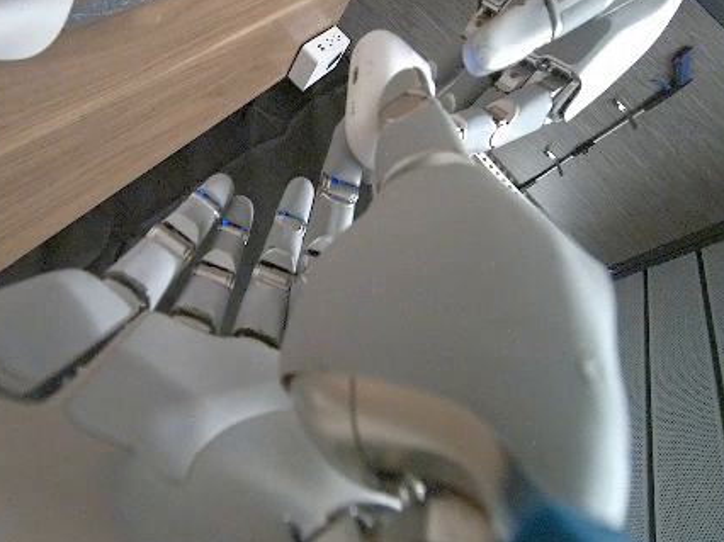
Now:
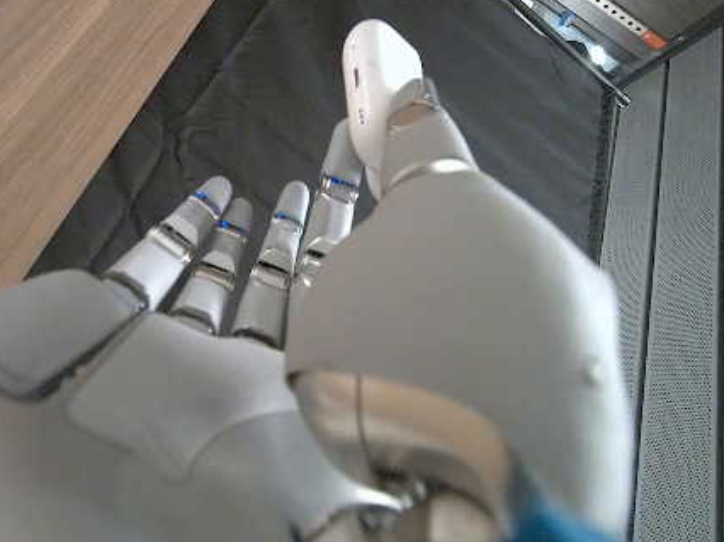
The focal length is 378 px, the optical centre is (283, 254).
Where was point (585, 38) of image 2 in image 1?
hidden
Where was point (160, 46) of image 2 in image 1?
[130, 161]
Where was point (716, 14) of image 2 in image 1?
[639, 260]
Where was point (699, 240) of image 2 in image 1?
[630, 468]
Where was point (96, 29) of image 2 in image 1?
[55, 136]
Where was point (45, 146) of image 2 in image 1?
out of view
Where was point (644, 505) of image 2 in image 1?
out of view
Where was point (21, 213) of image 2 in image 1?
out of view
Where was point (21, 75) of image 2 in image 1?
out of view
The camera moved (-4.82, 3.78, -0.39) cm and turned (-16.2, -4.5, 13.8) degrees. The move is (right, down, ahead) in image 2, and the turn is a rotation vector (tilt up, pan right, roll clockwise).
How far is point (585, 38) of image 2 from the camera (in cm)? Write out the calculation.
In image 1: hidden, so can't triangulate
Estimated depth ≈ 177.6 cm
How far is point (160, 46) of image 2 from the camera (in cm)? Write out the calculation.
In image 1: (130, 161)
Lens distortion: small, but non-square pixels can throw off triangulation
Estimated depth ≈ 47.0 cm
